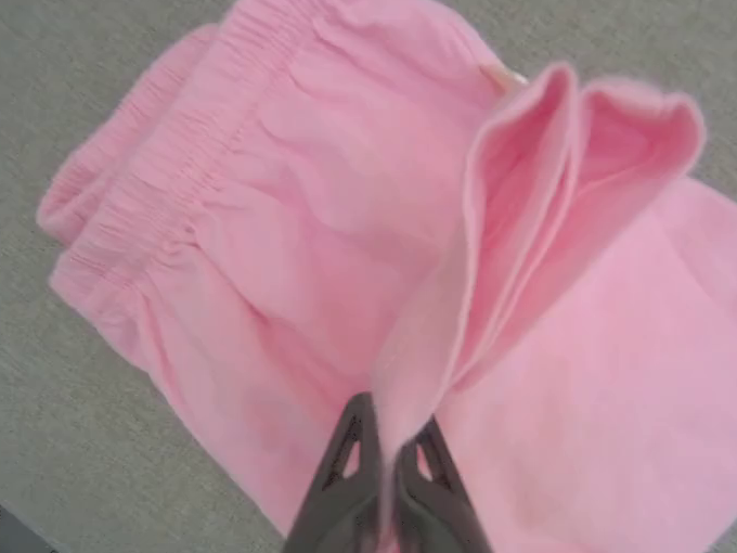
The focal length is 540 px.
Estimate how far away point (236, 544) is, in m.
0.182
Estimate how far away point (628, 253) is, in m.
0.155
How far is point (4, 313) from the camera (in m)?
0.190
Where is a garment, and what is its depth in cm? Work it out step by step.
Location: (348, 223)
Edges: (164, 54), (735, 517)
Apparent size = sqrt((735 - 164)^2 + (517 - 54)^2) = 735 px
True size: about 22.4 cm
Depth = focal length * true size / apparent size = 540 * 22.4 / 735 = 16.5 cm
